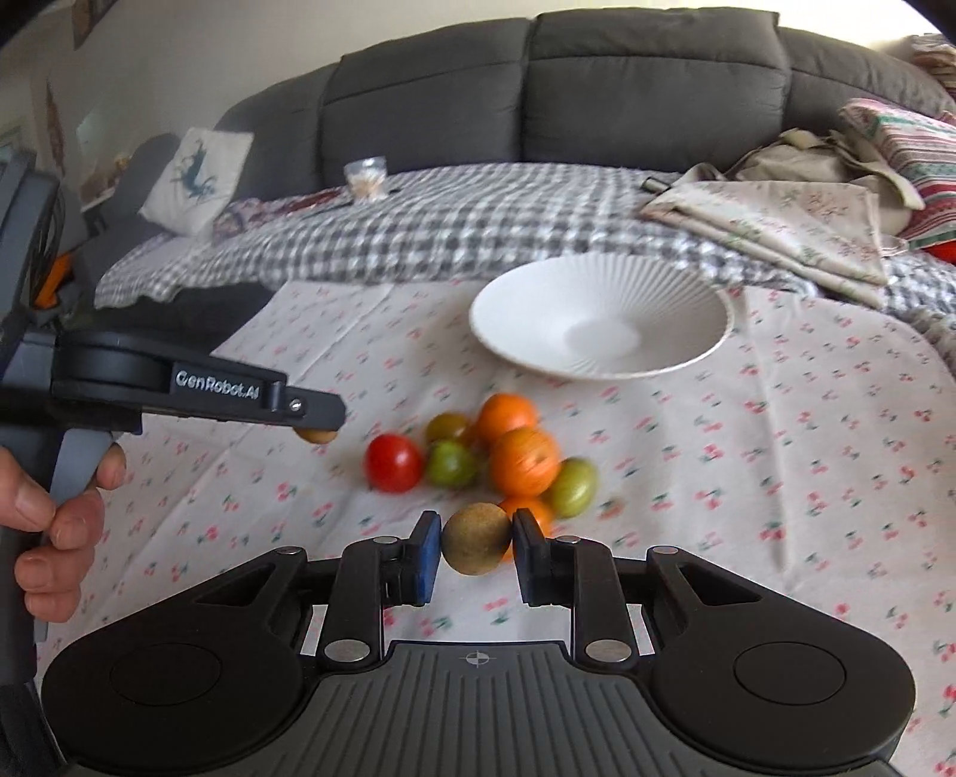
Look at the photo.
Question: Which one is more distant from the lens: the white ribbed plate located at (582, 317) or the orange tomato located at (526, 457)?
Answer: The white ribbed plate.

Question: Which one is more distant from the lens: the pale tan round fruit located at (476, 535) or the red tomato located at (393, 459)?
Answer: The red tomato.

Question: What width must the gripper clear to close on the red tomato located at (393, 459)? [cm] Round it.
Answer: About 4 cm.

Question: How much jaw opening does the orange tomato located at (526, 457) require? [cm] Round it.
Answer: About 4 cm.

